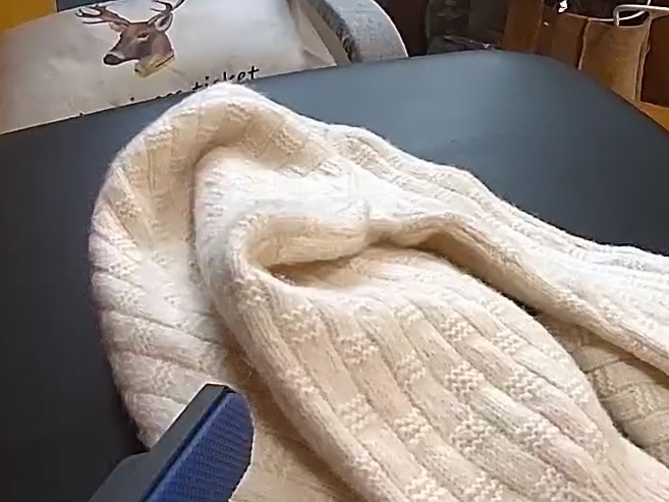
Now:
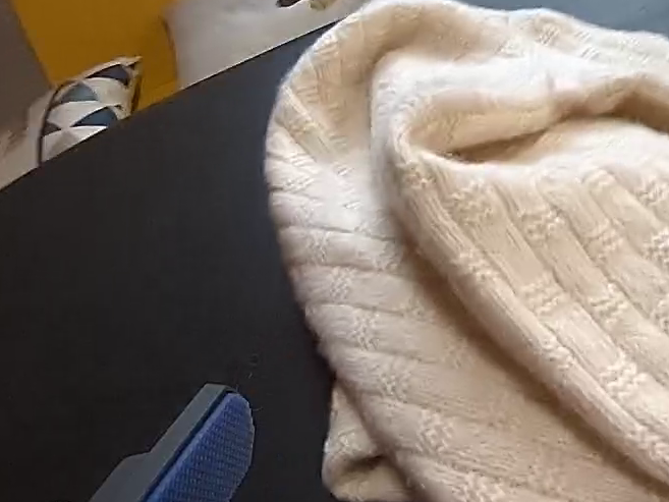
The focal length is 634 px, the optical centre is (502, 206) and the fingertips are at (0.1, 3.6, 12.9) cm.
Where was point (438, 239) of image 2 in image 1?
[267, 354]
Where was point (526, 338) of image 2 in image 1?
[343, 451]
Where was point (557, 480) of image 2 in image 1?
out of view
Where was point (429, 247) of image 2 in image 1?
[256, 359]
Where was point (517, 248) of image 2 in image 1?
[336, 370]
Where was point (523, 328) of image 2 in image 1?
[340, 442]
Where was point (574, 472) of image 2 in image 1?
out of view
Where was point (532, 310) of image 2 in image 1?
[347, 426]
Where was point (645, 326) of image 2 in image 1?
[443, 447]
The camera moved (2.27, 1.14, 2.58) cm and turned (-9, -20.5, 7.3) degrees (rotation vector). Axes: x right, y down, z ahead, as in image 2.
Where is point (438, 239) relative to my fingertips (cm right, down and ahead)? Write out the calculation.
Same point in image 1: (267, 354)
Lens distortion: too large to triangulate
Estimated depth ≈ 22.1 cm
Right of the camera = (x − centre x) × depth / focal length = (438 − 502) × 22.1 / 634 = -2.2 cm
Down from the camera = (y − centre y) × depth / focal length = (239 − 206) × 22.1 / 634 = 1.2 cm
From the fingertips = (right, down, depth) − fingertips = (-2.2, 1.2, 22.1) − (0.1, 3.6, 12.9) = (-2.3, -2.4, 9.2) cm
Between the fingers? no
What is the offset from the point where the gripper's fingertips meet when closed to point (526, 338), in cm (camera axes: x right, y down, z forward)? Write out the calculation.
Same point in image 1: (343, 451)
Lens distortion: too large to triangulate
Estimated depth ≈ 20.3 cm
Right of the camera = (x − centre x) × depth / focal length = (526 − 502) × 20.3 / 634 = 0.8 cm
Down from the camera = (y − centre y) × depth / focal length = (338 − 206) × 20.3 / 634 = 4.2 cm
From the fingertips = (right, down, depth) − fingertips = (0.8, 4.2, 20.3) − (0.1, 3.6, 12.9) = (0.7, 0.6, 7.4) cm
Between the fingers? no
